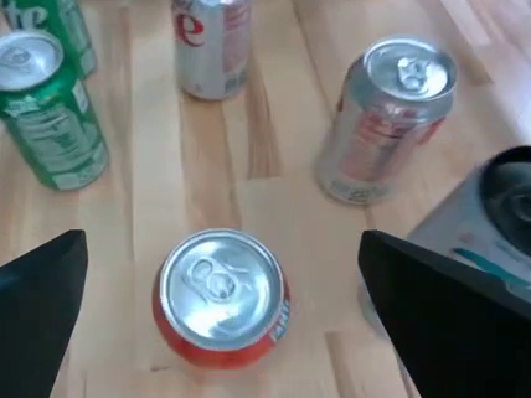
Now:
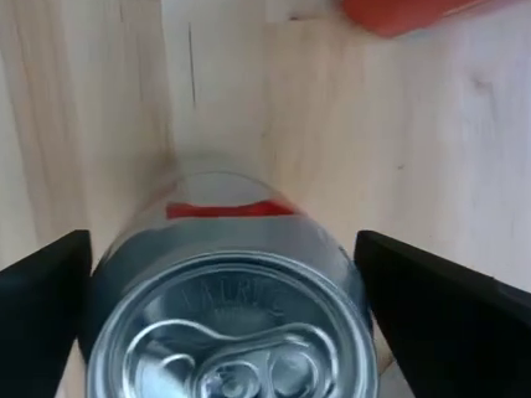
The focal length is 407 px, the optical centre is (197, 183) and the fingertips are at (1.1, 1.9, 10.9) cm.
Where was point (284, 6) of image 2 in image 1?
[148, 359]
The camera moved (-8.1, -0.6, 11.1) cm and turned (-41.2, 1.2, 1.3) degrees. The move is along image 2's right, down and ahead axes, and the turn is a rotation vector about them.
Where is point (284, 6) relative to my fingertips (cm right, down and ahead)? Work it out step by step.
In image 1: (148, 359)
Lens distortion: small
Corrected for the turn = (148, 359) rotated by (41.2, -1.2, -1.3) degrees = (141, 53)
Shift in x = 141 - 284 = -143 px
Pixels from centre = 141 - 197 = -56 px
Depth = (focal length · move right - pixels from centre · move ahead) / shift = (407 · (-8.1) - (-56) · 11.1) / (-143) = (-3296.7 - (-621.6)) / (-143) = -2675.1 / (-143) = 18.7 cm
Right of the camera = (x - centre x) · depth / focal length = (284 - 197) · 18.7 / 407 = 4.0 cm
Down from the camera = (y - centre y) · depth / focal length = (6 - 183) · 18.7 / 407 = -8.1 cm
From the fingertips = (right, down, depth) - fingertips = (4.0, -8.1, 18.7) - (1.1, 1.9, 10.9) = (2.9, -10.0, 7.8) cm
Between the fingers? no
